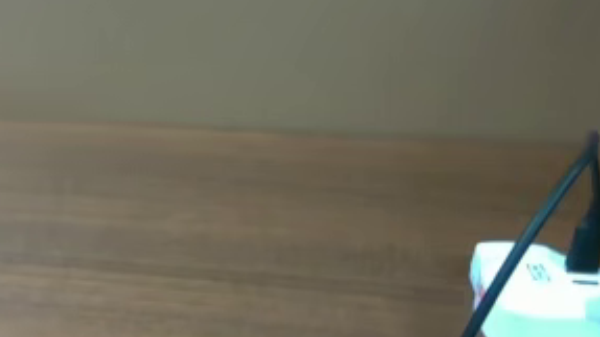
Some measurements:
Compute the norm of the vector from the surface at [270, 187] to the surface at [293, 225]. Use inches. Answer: approx 2.3 inches
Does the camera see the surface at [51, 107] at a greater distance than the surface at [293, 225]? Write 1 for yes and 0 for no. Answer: 1
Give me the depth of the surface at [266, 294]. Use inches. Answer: About 16.5 inches.
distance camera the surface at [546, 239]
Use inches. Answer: About 19.6 inches from the camera.
